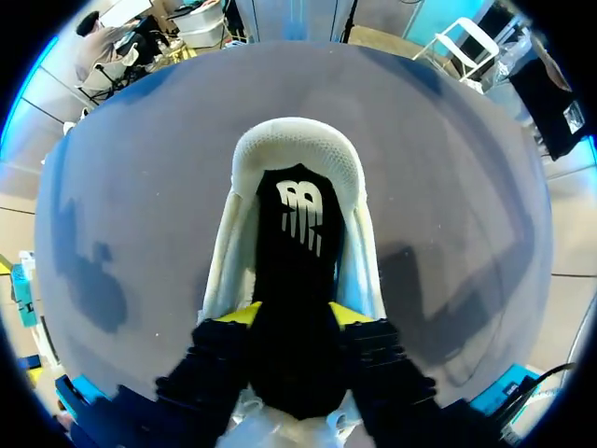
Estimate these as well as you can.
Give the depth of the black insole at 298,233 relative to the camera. 12.7 centimeters.
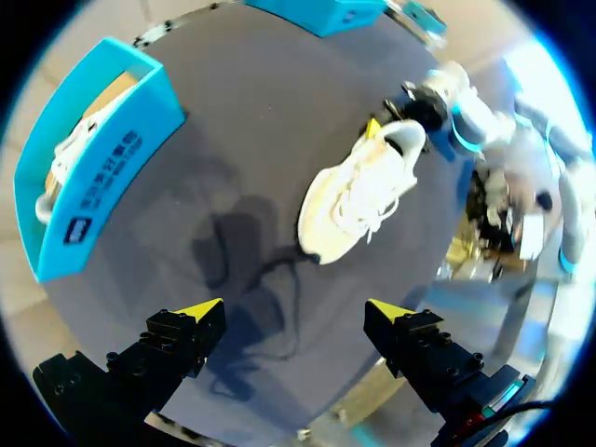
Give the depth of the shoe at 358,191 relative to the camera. 24.7 centimeters.
